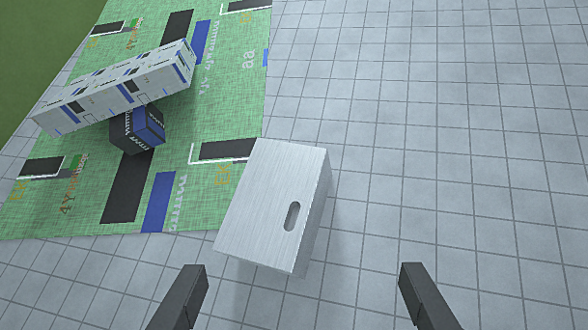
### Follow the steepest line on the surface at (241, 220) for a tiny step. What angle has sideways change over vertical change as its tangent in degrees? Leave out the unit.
90

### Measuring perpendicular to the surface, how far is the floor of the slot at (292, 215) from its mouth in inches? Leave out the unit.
0.4

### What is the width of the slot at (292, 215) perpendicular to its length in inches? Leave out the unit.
0.3

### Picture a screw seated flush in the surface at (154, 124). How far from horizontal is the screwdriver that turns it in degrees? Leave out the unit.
0

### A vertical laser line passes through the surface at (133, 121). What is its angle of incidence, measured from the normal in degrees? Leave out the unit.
0

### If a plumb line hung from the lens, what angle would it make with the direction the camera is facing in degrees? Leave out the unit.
30

